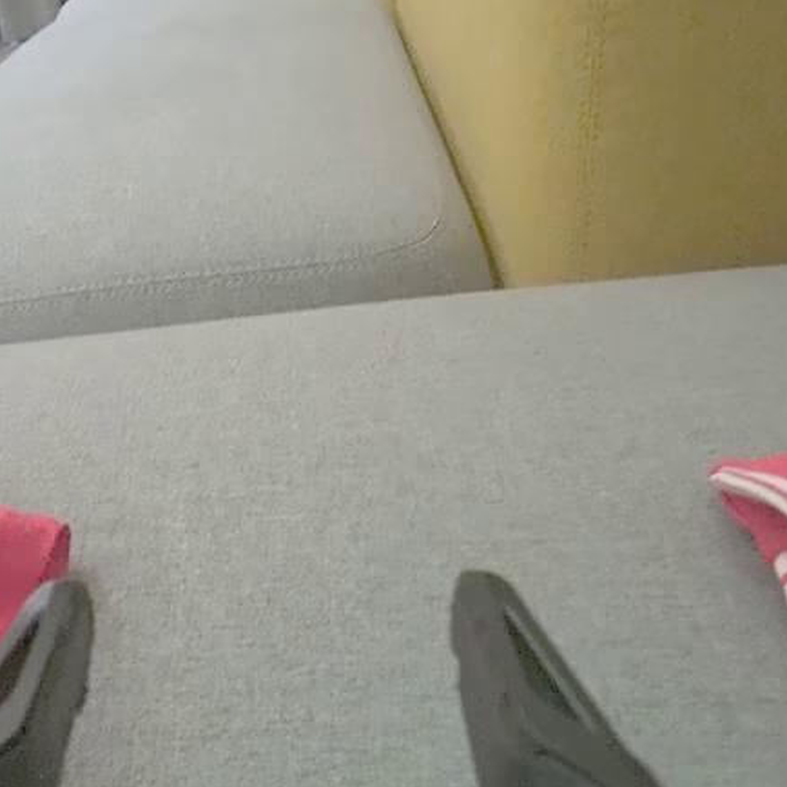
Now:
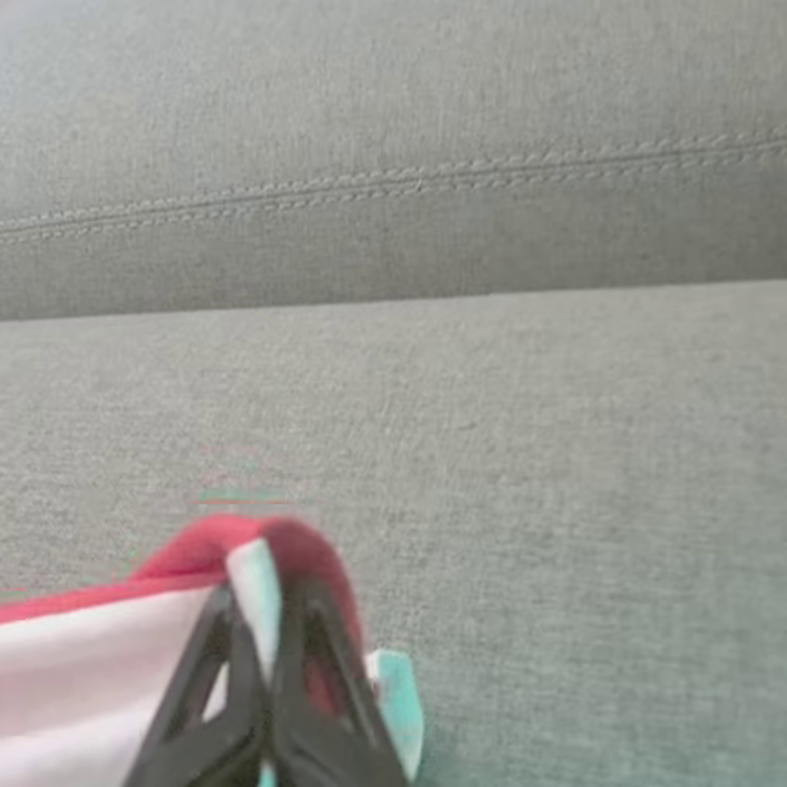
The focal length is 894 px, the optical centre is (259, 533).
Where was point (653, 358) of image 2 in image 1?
[282, 322]
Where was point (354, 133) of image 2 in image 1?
[134, 256]
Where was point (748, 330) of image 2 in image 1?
[324, 311]
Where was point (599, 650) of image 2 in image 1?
[250, 395]
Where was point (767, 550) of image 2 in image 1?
[316, 364]
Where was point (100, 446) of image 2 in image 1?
[12, 374]
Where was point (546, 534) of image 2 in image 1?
[231, 370]
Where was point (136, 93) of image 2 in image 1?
out of view
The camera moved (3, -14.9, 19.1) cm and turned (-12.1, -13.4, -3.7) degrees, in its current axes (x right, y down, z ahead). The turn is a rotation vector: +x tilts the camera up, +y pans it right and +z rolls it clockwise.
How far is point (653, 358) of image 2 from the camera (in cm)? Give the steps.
Match in image 1: (282, 322)
Lens distortion: small
Without the rotation = (282, 322) rotated by (12.1, 13.4, 3.7) degrees = (530, 105)
Shift in y = 105 - 358 = -253 px
Pixels from centre = 105 - 533 = -428 px
Depth = (focal length * move down - pixels from centre * move ahead) / shift = (894 * (-14.9) - (-428) * 19.1) / (-253) = (-13320.6 - (-8174.8)) / (-253) = -5145.8 / (-253) = 20.3 cm
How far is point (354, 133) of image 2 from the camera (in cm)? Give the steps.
Match in image 1: (134, 256)
Lens distortion: small
Without the rotation = (134, 256) rotated by (12.1, 13.4, 3.7) degrees = (369, 30)
Shift in y = 30 - 133 = -103 px
Pixels from centre = 30 - 533 = -503 px
Depth = (focal length * move down - pixels from centre * move ahead) / shift = (894 * (-14.9) - (-503) * 19.1) / (-103) = (-13320.6 - (-9607.3)) / (-103) = -3713.3 / (-103) = 36.1 cm
